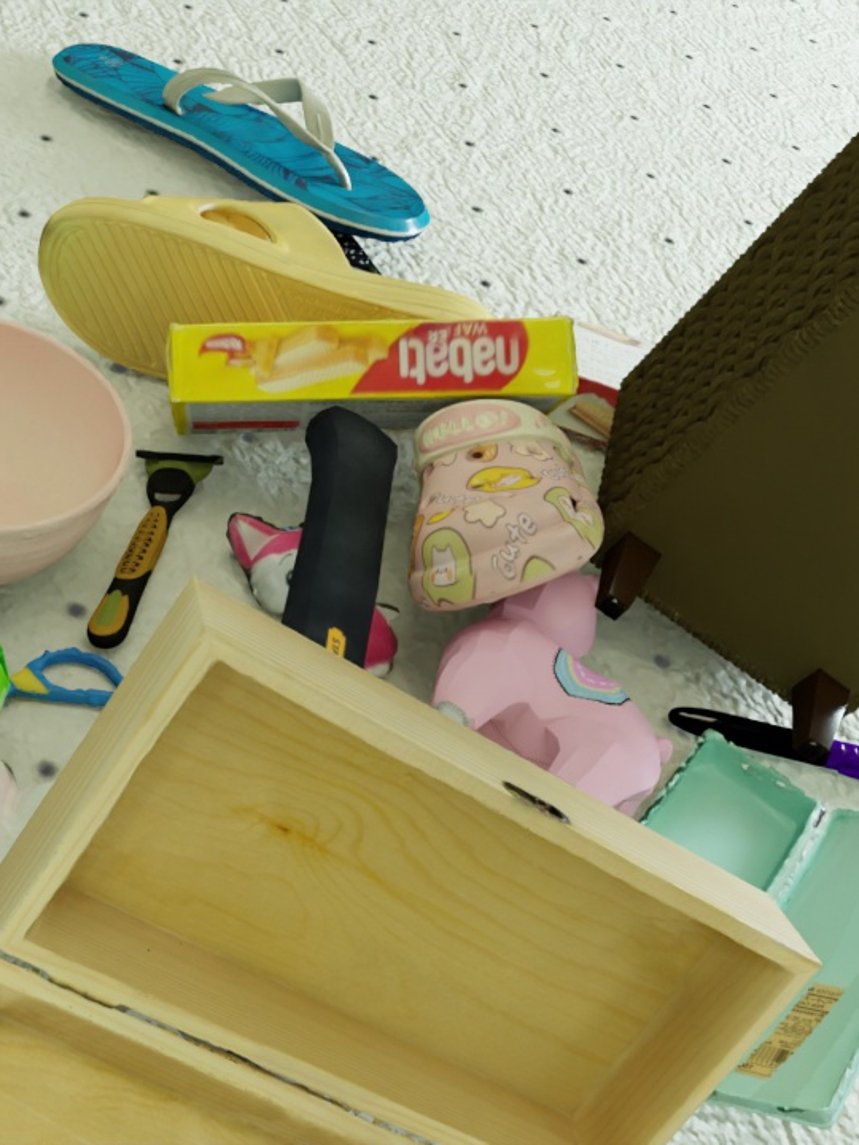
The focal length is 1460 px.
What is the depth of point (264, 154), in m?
0.94
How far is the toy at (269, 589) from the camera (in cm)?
70.3
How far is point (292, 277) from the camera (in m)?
0.77
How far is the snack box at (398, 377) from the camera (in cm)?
74.7
